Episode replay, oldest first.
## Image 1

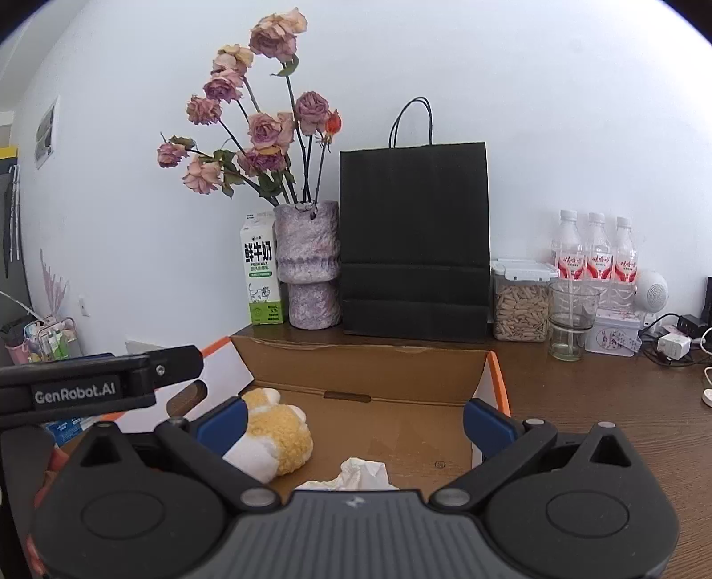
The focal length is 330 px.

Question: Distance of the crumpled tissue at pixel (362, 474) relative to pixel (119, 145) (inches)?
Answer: 49.1 in

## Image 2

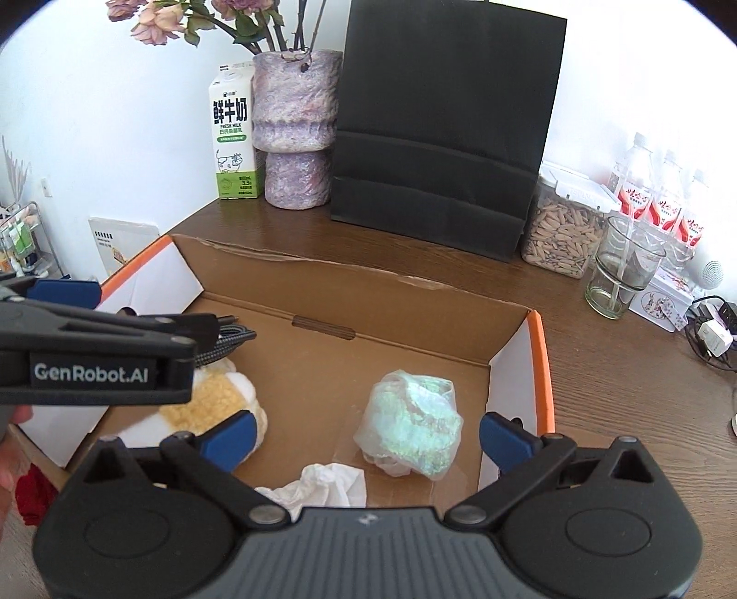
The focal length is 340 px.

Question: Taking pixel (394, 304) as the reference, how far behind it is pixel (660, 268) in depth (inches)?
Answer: 3.2 in

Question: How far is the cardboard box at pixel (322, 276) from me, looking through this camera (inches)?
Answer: 10.4 in

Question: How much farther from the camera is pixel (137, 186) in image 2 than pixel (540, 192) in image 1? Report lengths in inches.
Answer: 6.8 in

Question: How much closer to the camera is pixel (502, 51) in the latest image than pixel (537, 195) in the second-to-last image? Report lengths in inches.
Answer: 10.3 in

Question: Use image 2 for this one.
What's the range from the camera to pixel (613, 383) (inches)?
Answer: 10.9 in

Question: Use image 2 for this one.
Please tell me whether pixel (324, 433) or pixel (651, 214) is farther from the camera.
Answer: Pixel (651, 214)

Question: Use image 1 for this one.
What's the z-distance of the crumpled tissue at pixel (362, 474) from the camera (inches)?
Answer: 8.7 in

